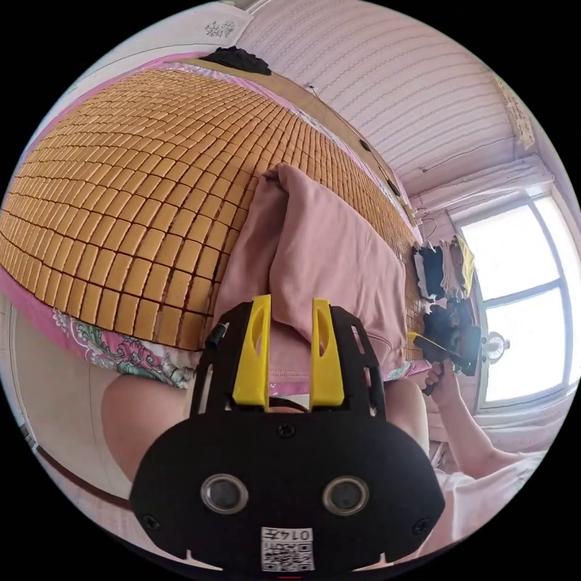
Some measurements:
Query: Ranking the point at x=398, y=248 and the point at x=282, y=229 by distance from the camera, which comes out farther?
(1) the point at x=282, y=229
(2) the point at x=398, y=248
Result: 2
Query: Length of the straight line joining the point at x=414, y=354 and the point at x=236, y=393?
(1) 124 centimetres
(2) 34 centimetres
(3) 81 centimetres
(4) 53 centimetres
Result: 3
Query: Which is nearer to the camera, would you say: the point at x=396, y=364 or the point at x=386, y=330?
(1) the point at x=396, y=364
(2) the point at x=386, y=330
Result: 2
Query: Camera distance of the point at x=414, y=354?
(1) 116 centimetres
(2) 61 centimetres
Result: 2
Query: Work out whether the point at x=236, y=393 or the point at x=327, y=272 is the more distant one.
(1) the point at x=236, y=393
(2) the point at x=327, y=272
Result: 2
